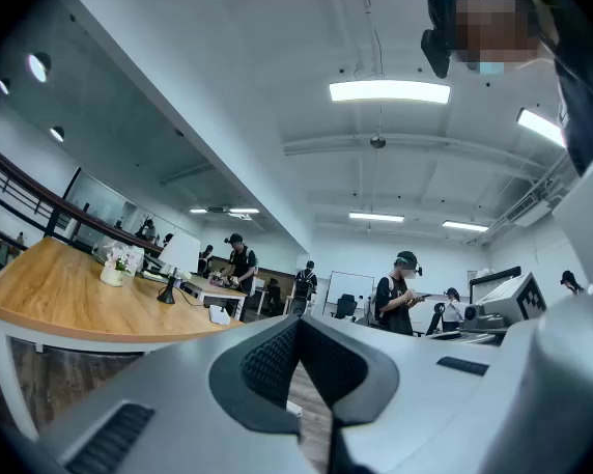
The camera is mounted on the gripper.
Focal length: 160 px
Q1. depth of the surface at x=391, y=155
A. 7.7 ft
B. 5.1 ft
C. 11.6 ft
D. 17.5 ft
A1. A

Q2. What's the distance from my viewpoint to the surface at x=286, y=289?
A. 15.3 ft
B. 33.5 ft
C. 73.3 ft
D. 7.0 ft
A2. A

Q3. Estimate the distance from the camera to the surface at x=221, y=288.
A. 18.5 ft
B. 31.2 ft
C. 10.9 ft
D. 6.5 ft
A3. D

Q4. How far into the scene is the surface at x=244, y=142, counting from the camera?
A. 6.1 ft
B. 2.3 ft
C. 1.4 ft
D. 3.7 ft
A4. A

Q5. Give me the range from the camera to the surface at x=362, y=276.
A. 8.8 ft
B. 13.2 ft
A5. B

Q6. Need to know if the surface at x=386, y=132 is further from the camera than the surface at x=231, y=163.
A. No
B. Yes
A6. B

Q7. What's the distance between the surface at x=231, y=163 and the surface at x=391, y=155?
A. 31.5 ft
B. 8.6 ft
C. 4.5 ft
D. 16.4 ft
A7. B

